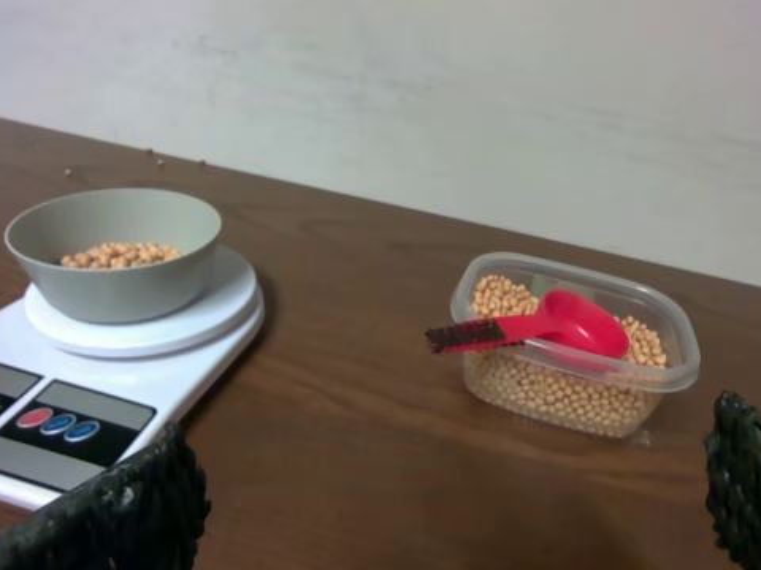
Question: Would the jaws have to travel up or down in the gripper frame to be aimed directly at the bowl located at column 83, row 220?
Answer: Down.

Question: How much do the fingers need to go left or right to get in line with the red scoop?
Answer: 8.3cm right.

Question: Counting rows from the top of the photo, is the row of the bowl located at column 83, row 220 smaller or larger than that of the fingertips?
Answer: Smaller.

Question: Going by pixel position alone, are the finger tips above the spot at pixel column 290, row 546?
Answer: Yes.

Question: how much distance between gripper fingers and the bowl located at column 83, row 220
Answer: 36.7cm.

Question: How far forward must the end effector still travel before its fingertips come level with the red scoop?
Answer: 21.4cm.

